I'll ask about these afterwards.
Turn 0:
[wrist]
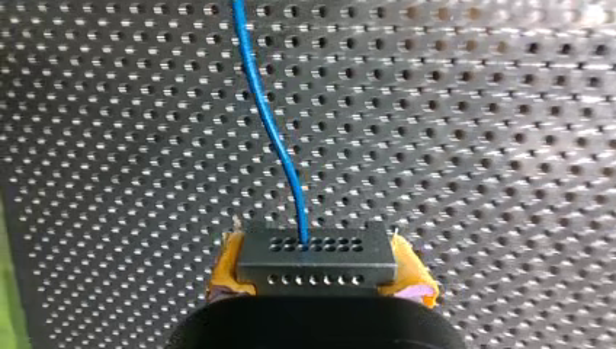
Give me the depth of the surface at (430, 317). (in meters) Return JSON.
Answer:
{"answer_m": 0.086}
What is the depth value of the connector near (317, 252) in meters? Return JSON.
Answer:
{"answer_m": 0.124}
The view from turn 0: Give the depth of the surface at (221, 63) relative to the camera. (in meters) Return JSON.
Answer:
{"answer_m": 0.331}
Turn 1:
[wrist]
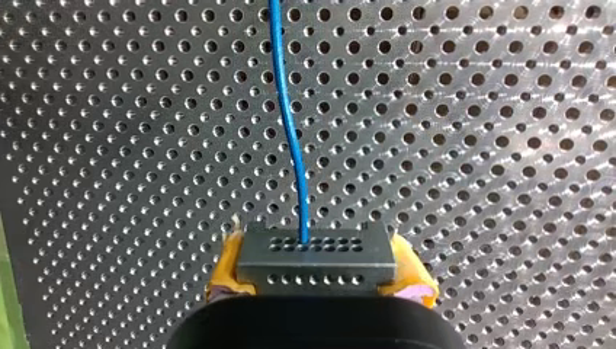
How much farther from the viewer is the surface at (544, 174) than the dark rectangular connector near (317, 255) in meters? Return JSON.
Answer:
{"answer_m": 0.173}
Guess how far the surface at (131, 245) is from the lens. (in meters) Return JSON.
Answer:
{"answer_m": 0.382}
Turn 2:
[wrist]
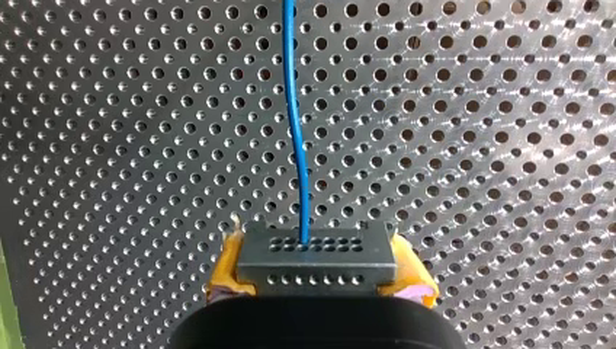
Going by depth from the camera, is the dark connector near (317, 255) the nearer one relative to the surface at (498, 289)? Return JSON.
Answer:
{"answer": true}
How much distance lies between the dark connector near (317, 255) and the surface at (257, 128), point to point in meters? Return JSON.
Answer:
{"answer_m": 0.210}
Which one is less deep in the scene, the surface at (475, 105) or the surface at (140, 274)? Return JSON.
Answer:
{"answer": "surface at (475, 105)"}
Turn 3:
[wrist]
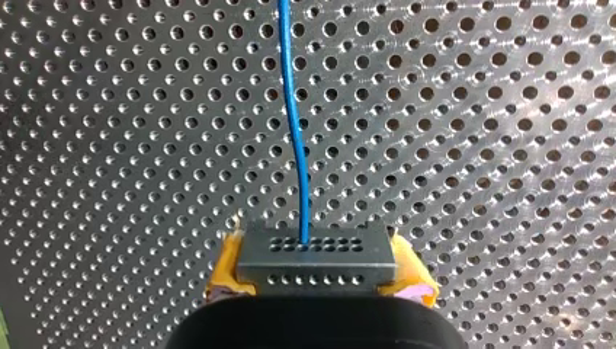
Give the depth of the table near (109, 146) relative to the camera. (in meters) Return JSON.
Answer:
{"answer_m": 0.330}
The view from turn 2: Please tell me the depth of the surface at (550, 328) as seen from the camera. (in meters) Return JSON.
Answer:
{"answer_m": 0.329}
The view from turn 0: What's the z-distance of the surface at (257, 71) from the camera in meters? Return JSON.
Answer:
{"answer_m": 0.328}
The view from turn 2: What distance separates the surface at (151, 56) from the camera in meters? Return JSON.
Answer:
{"answer_m": 0.317}
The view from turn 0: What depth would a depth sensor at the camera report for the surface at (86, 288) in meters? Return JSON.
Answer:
{"answer_m": 0.440}
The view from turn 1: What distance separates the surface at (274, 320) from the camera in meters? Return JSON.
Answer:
{"answer_m": 0.084}
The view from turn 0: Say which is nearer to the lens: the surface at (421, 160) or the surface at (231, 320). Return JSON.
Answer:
{"answer": "surface at (231, 320)"}
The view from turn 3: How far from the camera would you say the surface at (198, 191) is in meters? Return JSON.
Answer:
{"answer_m": 0.333}
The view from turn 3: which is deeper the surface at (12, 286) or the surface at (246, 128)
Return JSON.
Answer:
{"answer": "surface at (12, 286)"}
